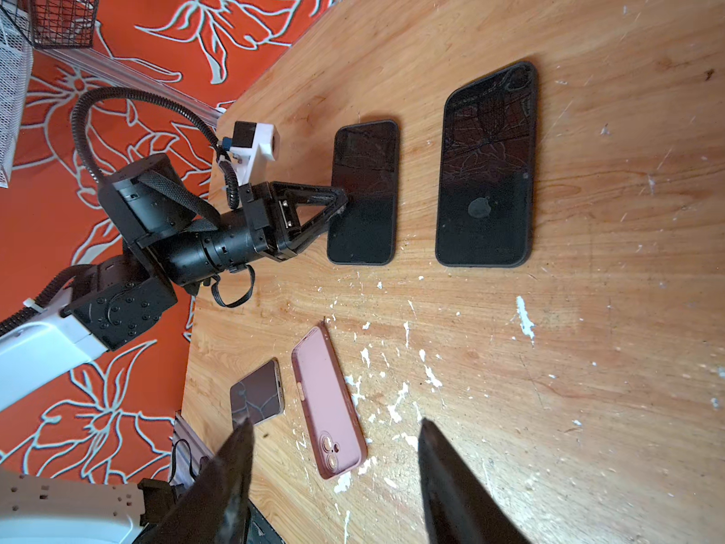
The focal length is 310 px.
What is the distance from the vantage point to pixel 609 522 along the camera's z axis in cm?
19.4

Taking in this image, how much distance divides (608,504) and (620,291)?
0.117m

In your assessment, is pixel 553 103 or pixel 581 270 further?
pixel 553 103

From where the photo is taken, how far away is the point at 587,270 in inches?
8.39

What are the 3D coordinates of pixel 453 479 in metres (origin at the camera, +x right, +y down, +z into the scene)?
(0.020, 0.044, 0.073)

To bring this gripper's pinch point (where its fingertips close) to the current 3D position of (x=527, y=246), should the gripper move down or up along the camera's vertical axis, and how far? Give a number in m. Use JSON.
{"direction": "up", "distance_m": 0.065}

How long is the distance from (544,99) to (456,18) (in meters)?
0.134

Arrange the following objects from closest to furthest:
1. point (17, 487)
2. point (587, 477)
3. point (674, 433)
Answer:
point (674, 433) < point (587, 477) < point (17, 487)

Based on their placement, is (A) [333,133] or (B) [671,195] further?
(A) [333,133]

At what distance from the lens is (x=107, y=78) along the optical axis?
2.060ft

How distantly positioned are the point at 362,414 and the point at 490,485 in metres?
0.131

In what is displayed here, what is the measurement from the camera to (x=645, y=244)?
0.196 m

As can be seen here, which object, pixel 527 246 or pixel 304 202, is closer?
pixel 527 246

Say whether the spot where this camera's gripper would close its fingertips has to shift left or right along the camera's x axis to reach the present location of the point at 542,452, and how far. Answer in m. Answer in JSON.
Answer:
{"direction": "right", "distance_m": 0.129}

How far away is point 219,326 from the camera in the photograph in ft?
2.000

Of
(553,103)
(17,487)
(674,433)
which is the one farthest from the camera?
(17,487)

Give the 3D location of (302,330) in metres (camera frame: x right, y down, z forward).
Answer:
(-0.085, 0.075, 0.416)

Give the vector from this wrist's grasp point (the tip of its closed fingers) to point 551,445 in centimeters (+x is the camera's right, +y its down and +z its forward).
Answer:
(13.3, 5.9, 12.1)

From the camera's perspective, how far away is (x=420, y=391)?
0.934ft

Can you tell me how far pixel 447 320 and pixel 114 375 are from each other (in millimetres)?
754

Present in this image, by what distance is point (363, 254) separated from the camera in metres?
0.340

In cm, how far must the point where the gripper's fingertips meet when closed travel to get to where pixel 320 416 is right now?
29.9

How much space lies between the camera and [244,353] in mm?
523

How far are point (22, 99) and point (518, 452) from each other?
2.806 feet

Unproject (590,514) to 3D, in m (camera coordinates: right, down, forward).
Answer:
(0.135, 0.136, 0.200)

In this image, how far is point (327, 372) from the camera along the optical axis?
36.9 centimetres

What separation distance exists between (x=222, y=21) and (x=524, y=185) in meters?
0.598
